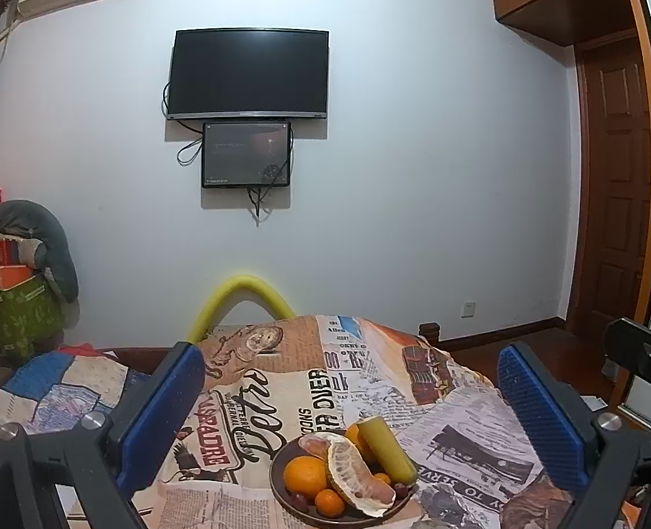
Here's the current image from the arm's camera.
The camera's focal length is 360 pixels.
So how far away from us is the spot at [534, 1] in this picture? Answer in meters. 1.27
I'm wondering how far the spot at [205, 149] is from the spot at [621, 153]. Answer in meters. 2.31
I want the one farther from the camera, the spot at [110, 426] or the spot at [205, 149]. spot at [205, 149]
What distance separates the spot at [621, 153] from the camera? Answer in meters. 1.51
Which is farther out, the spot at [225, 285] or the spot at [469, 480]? spot at [225, 285]
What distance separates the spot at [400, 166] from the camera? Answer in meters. 1.72
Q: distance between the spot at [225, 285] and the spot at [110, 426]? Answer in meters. 1.62
